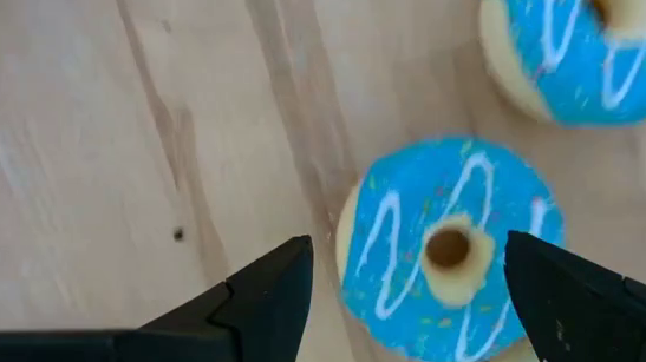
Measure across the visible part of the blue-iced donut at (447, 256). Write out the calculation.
Actual size ≈ 7.9 cm
Opposite edges: (399, 352), (488, 143)
Size in pixels = √((488 − 399)² + (352 − 143)²) = 227 px
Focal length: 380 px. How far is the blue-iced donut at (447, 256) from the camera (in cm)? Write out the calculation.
Distance from the camera = focal length × actual size / size in pixels = 380 × 7.9 / 227 = 13.2 cm
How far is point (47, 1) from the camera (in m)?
0.14
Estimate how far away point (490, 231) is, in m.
0.13
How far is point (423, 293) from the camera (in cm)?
13.0
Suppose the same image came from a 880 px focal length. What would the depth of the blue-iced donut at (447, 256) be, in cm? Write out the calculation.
Distance from the camera = focal length × actual size / size in pixels = 880 × 7.9 / 227 = 30.6 cm
